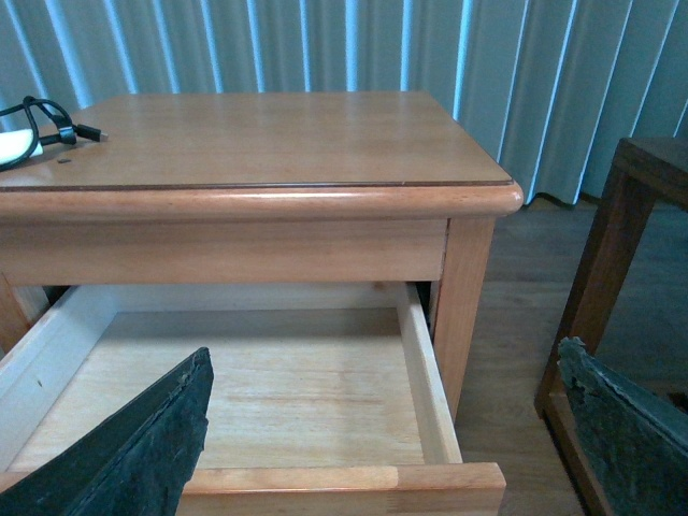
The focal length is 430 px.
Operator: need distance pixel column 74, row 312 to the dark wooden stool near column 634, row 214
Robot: Just about 664 mm.
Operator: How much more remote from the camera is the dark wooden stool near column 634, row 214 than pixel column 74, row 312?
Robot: 129 mm farther.
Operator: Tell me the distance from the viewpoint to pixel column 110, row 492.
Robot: The camera is 61 mm from pixel column 110, row 492.
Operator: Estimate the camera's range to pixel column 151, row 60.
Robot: Approximately 1206 mm.
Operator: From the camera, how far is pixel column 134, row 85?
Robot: 1247 mm from the camera.
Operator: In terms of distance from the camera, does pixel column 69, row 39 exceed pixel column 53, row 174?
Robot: Yes.
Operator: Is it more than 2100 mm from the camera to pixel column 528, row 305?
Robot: No.
